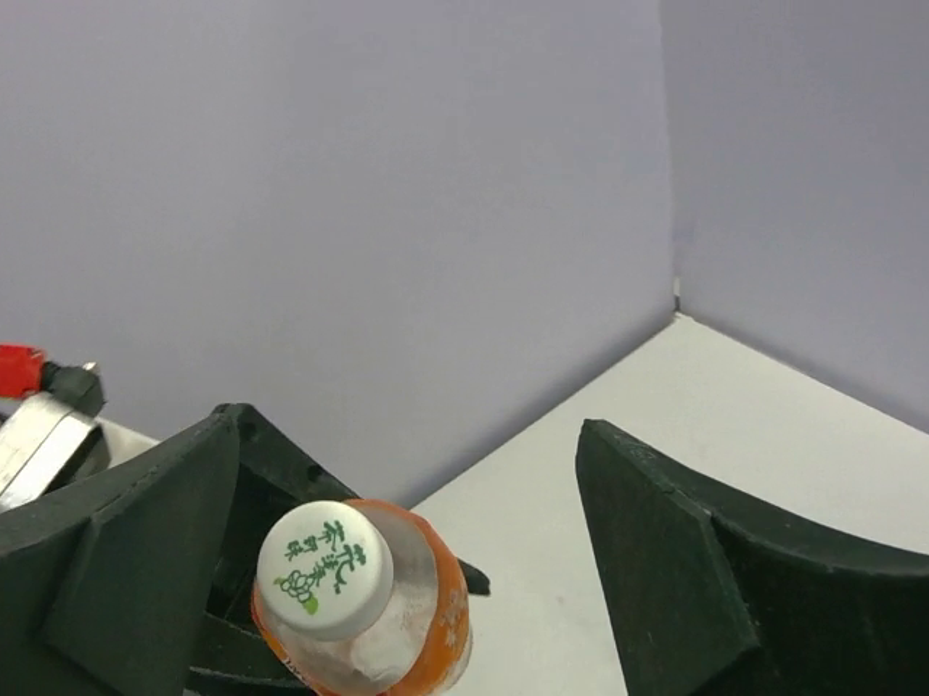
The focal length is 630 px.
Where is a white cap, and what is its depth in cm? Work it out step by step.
Position in the image: (325, 558)
Edge pixels: (277, 523), (375, 621)
Size in pixels = sqrt((375 - 277)^2 + (621 - 523)^2) = 139 px
Real size: about 3.2 cm
Distance from the camera = focal length * real size / size in pixels = 630 * 3.2 / 139 = 14.5 cm
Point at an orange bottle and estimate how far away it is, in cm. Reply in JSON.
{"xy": [360, 595], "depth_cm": 14.1}
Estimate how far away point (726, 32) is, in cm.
67.7
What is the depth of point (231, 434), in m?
0.144
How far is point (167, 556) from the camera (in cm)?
10.7
